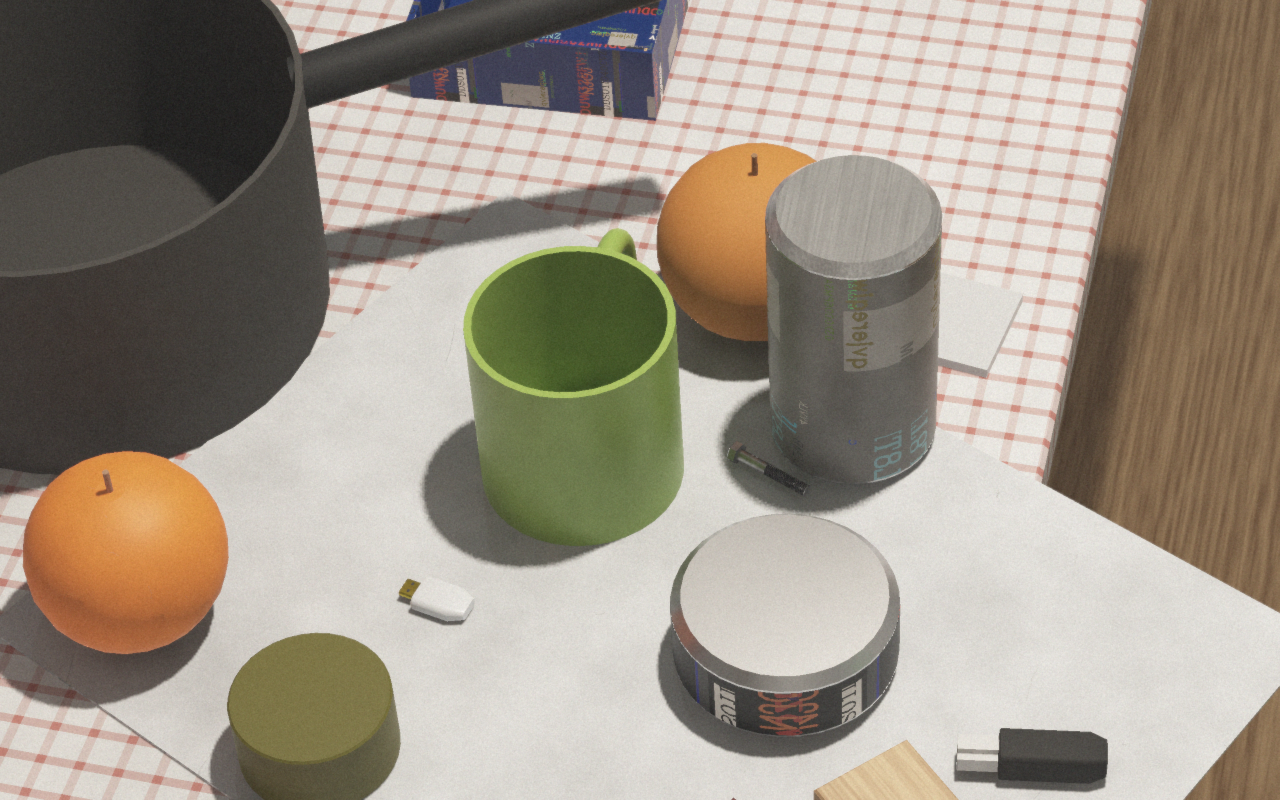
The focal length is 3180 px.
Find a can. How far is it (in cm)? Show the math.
Pixel: (785, 625)
Edge pixels: (671, 625), (899, 625)
Apparent size = 899 - 671 = 228 px
Physical size ≈ 8.3 cm
Distance from the camera = focal length · physical size / apparent size = 3180 · 8.3 / 228 = 115.8 cm
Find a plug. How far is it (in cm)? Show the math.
Pixel: (1036, 755)
Edge pixels: (957, 752), (1107, 758)
Apparent size = √((1107 - 957)² + (758 - 752)²) = 150 px
Physical size ≈ 5.4 cm
Distance from the camera = focal length · physical size / apparent size = 3180 · 5.4 / 150 = 114.5 cm
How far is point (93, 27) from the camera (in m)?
1.357
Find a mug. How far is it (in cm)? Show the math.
Pixel: (586, 437)
Edge pixels: (559, 247), (597, 543)
Apparent size = √((597 - 559)² + (543 - 247)²) = 298 px
Physical size ≈ 11.6 cm
Distance from the camera = focal length · physical size / apparent size = 3180 · 11.6 / 298 = 123.8 cm
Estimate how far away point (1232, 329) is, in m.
2.364
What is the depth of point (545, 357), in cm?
127.0
